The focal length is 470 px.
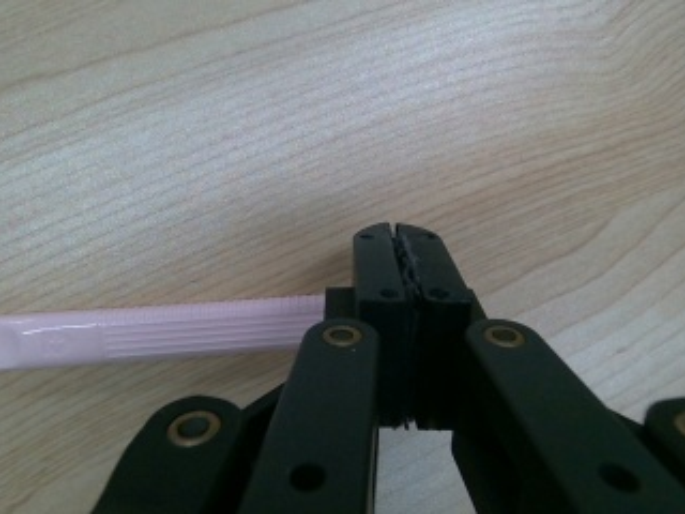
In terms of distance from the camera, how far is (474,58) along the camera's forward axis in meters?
0.117

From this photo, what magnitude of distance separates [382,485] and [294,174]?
0.083 m

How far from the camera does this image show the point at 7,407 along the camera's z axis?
0.109 meters

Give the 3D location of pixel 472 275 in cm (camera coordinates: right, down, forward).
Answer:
(3.4, 0.5, 12.1)

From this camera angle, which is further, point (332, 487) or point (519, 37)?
point (519, 37)

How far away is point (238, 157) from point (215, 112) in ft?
0.039

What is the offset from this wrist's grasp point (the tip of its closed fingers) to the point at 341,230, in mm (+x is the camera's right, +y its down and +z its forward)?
(-11, -9, 5)

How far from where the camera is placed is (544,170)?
0.398 ft

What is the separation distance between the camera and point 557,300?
0.124 meters

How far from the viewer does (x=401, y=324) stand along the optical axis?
3.07 inches

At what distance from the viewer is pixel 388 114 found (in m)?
0.116

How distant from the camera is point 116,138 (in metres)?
0.109

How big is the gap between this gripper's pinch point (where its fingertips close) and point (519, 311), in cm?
4.0

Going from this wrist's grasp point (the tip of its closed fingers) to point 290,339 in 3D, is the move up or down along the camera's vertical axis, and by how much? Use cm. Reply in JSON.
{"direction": "down", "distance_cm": 1.8}

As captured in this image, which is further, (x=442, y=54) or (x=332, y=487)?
(x=442, y=54)

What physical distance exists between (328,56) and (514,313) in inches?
3.20

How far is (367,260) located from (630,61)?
0.314 ft

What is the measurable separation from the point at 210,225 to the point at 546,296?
0.292ft

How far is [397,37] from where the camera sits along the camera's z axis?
115 mm

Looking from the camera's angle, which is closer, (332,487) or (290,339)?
(332,487)

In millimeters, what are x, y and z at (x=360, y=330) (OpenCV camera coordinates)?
(3, 12, 75)

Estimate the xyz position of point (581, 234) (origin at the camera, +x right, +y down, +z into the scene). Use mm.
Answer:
(64, -6, 124)

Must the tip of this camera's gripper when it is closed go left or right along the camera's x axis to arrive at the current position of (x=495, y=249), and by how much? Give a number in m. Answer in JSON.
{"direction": "right", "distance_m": 0.029}

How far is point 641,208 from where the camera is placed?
0.411 ft

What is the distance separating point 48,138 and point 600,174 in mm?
138
